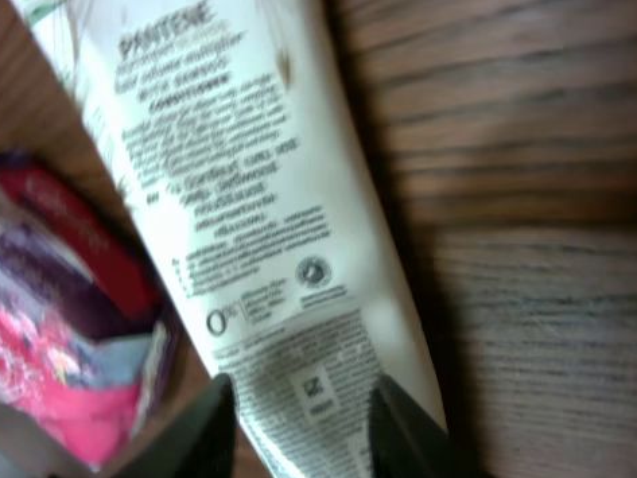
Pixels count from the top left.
Give me the range from the camera to the point at 274,388. [mm] Roughly is fine. Write numbers in words.
One hundred three millimetres.
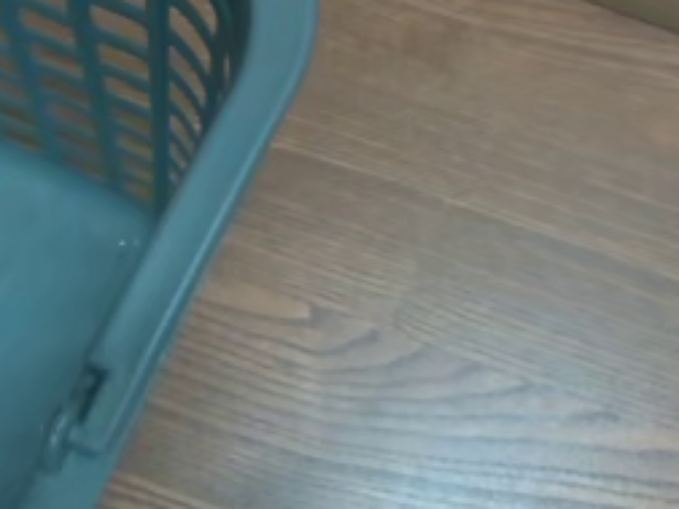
Give me the range from the camera to the point at 448,171. [mm] Roughly is fine. Write numbers in words.
Five hundred thirty-seven millimetres.
